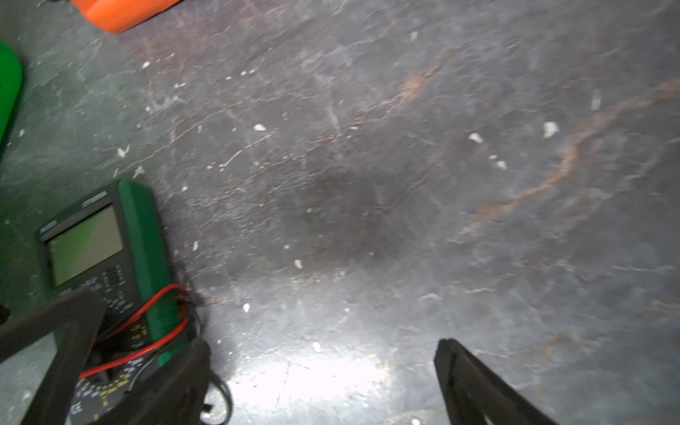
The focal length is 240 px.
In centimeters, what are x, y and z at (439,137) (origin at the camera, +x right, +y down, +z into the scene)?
(8.0, -5.0, 17.0)

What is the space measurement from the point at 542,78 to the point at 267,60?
0.659 feet

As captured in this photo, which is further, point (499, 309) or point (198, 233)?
point (198, 233)

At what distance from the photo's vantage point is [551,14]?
0.544 ft

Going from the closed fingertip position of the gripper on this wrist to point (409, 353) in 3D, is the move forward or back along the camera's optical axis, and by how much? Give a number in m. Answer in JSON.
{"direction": "forward", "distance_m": 0.066}

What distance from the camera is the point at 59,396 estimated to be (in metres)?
0.097

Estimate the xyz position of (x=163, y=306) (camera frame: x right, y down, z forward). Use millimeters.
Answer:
(-113, 60, 164)

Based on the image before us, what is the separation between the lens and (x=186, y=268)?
0.188 metres

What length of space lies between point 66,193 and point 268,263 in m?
0.194

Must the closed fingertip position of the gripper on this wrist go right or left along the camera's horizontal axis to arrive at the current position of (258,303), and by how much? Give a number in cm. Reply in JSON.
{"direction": "left", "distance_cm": 5.3}

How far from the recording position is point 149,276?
16.3cm

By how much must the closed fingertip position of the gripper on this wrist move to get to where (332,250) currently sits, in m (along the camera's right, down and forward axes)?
(0.003, -0.025, 0.079)

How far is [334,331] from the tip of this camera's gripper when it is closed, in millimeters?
80

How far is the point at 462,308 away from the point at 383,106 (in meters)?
0.143

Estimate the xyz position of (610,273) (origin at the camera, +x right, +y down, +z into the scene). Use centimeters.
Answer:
(17.7, 3.5, 14.9)

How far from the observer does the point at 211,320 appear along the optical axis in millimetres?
182

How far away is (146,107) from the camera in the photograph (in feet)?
0.671

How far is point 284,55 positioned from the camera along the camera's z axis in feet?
0.627

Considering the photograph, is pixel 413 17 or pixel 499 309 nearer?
pixel 499 309

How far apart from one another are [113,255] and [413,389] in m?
0.223

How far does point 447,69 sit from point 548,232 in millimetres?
124

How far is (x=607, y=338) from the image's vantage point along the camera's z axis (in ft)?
0.480

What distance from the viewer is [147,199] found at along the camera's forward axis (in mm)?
187

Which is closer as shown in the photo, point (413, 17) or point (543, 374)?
point (543, 374)

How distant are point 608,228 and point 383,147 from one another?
0.492 ft
